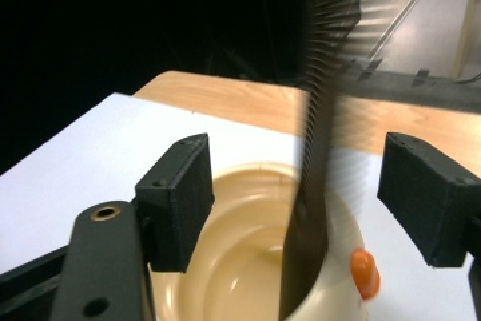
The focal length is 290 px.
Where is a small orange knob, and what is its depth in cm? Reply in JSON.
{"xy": [364, 273], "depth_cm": 10.8}
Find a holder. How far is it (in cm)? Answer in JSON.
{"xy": [247, 266], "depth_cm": 20.0}
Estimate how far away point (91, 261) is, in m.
0.057
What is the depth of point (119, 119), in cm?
41.8
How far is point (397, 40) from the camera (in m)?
1.670
